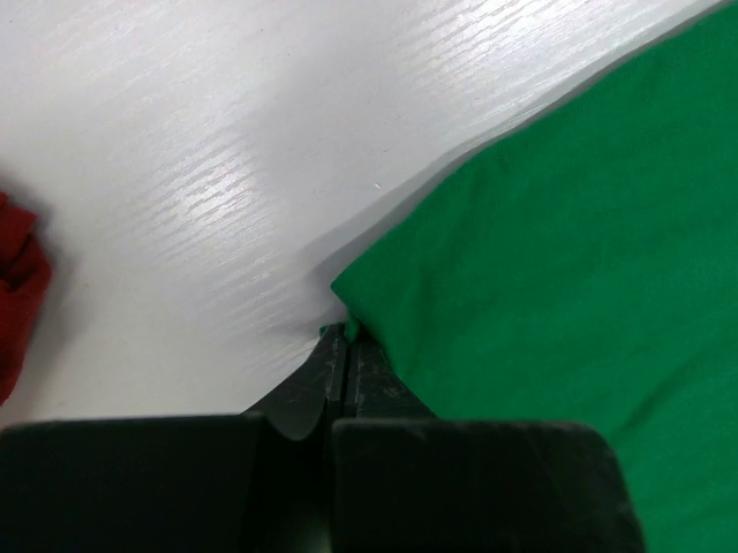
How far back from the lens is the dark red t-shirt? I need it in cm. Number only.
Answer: 11.9
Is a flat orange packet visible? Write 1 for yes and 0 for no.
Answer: 0
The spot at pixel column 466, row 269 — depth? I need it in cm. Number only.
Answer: 14.5
